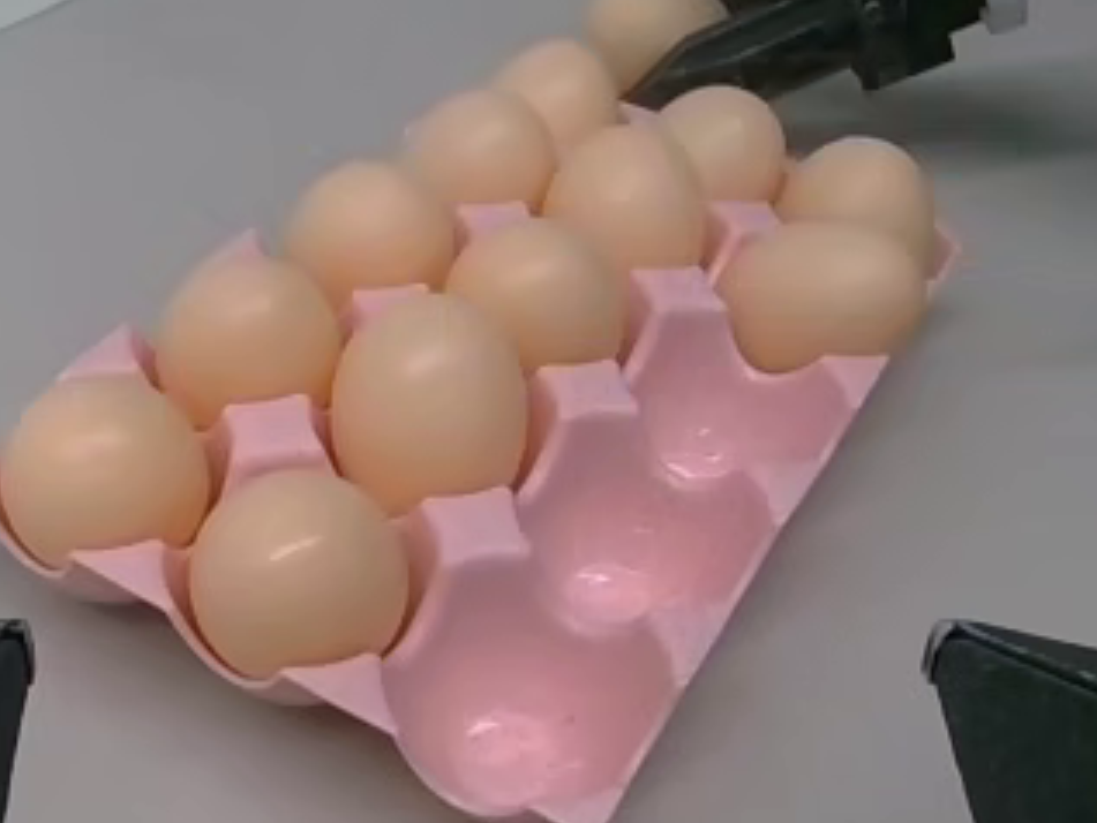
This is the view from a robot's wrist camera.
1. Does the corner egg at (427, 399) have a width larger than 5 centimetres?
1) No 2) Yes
1
